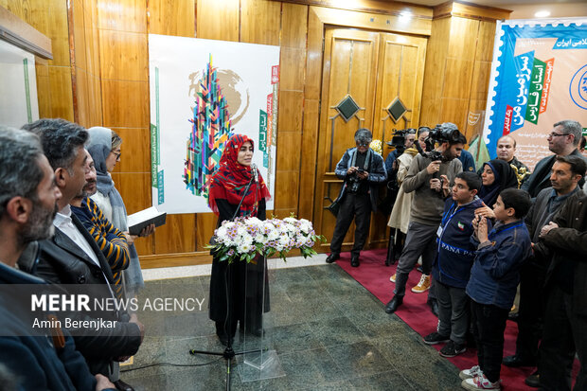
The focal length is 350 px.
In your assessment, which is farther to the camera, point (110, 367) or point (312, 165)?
point (312, 165)

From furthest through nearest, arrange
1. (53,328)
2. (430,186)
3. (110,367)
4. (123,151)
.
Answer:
(123,151)
(430,186)
(110,367)
(53,328)

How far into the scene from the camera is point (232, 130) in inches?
168

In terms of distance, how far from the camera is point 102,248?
151 centimetres

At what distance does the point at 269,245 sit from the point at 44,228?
140 centimetres

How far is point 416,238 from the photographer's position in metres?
3.28

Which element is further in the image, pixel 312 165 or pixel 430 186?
pixel 312 165

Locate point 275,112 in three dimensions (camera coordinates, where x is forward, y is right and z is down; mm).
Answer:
(4418, -222, -1057)

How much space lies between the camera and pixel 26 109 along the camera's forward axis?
2.11m

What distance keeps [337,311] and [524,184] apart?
2154 mm

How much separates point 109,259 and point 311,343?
6.18ft

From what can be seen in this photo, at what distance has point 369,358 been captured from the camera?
107 inches

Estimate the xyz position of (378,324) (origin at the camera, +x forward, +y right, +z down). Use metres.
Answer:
(3.21, 0.78, 1.19)

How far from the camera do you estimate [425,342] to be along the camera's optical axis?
9.64ft

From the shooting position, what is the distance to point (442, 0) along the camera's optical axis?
4605 mm

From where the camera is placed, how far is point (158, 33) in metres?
3.83

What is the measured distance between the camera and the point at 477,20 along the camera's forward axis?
4738 millimetres

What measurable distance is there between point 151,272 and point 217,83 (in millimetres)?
2352

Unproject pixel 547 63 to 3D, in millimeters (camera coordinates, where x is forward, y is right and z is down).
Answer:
(4285, 3127, -1619)

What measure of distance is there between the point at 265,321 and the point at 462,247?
1535 mm

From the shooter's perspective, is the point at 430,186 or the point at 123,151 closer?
the point at 430,186

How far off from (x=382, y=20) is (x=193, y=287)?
4.13 m

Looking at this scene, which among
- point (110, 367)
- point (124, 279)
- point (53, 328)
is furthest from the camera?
point (124, 279)
